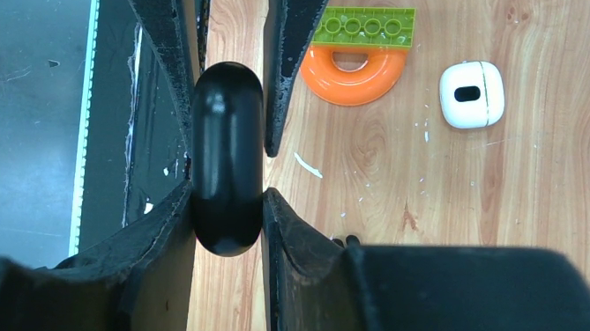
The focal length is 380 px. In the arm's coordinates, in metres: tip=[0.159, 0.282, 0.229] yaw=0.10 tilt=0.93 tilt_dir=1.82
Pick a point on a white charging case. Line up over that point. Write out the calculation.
White charging case: at (472, 91)
Where the gripper would land: (228, 192)
Gap right in the picture ~ 0.153 m
Gap up in the picture ~ 0.068 m
Picture right, in the arm's axes = (cos(yaw), sin(yaw)) = (cos(0.10), sin(0.10)) = (0.995, 0.100)
Picture up, in the arm's axes = (-sin(yaw), cos(yaw)) = (-0.100, 0.995)
Move = gap right * picture right + gap up * picture up = 0.153 * (0.995, 0.100) + 0.068 * (-0.100, 0.995) = (0.145, 0.083) m
Target = tip + move = (0.159, 0.282) + (0.145, 0.083) = (0.304, 0.365) m
Distance to move = sqrt(0.145**2 + 0.083**2) = 0.167 m
Lined up already (within 0.02 m)? 0.167 >= 0.02, so no
